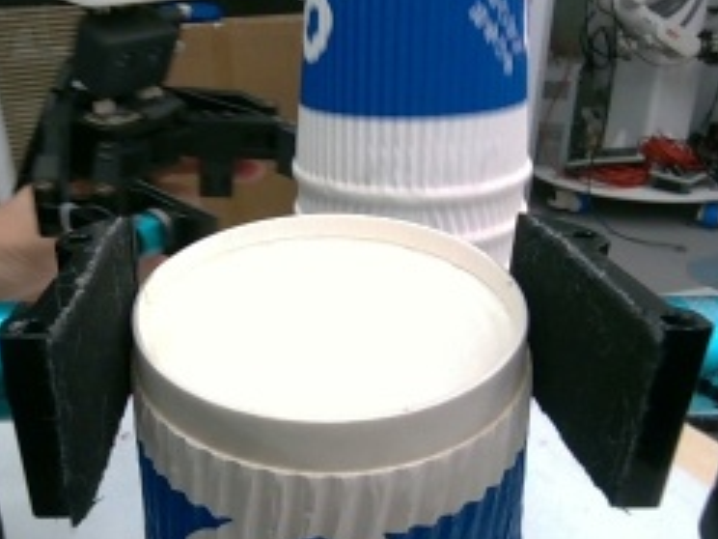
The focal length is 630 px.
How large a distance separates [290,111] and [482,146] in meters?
1.841

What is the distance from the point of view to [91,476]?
79 millimetres

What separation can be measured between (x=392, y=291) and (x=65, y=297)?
49mm

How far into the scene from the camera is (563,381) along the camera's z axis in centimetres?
9.3

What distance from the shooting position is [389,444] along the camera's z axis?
0.244 ft

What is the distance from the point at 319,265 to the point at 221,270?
17 millimetres

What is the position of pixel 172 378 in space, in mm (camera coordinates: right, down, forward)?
(-24, 14, 78)

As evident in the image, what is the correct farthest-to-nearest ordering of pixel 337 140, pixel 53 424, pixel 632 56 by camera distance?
pixel 632 56
pixel 337 140
pixel 53 424

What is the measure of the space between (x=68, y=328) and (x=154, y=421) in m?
0.018

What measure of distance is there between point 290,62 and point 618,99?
1.750 metres

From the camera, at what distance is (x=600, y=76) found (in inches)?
121.66

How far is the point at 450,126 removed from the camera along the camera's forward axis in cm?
19.2

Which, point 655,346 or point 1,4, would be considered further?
point 1,4

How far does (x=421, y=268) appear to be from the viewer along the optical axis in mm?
108

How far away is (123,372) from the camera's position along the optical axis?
0.093 m

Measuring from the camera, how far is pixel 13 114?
6.725 ft

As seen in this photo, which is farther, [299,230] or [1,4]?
[1,4]

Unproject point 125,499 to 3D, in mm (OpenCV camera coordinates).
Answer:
(-169, 168, 434)

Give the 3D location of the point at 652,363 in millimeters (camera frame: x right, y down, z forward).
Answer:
(33, 11, 75)

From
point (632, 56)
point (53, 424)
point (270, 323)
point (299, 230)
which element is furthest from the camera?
point (632, 56)

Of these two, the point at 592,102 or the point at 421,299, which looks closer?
the point at 421,299

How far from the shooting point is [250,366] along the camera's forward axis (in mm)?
81
